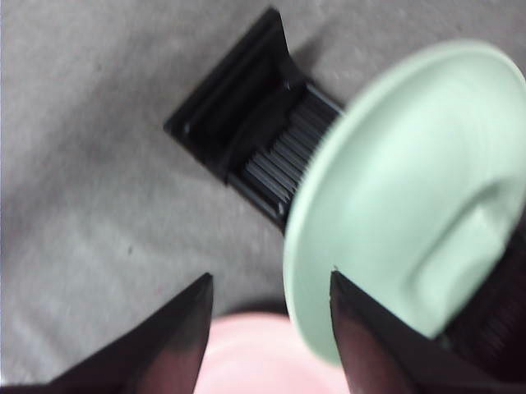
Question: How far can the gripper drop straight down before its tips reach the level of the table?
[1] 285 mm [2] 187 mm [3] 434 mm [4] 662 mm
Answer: 2

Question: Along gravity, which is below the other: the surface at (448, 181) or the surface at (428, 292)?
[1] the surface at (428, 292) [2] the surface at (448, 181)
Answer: 1

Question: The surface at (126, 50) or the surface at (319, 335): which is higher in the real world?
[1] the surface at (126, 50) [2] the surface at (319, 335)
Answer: 2

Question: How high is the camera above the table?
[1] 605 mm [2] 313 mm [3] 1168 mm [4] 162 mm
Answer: 2

